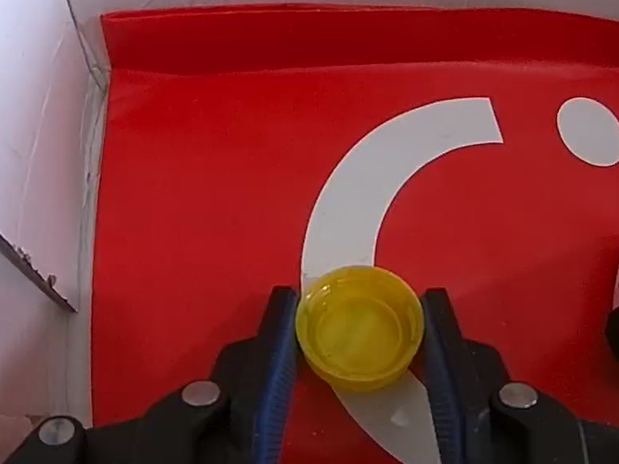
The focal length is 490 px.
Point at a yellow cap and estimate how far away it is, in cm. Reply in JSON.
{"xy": [360, 322], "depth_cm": 11.8}
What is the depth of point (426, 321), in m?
0.110
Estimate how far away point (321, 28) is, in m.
0.157
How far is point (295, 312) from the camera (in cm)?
11.2
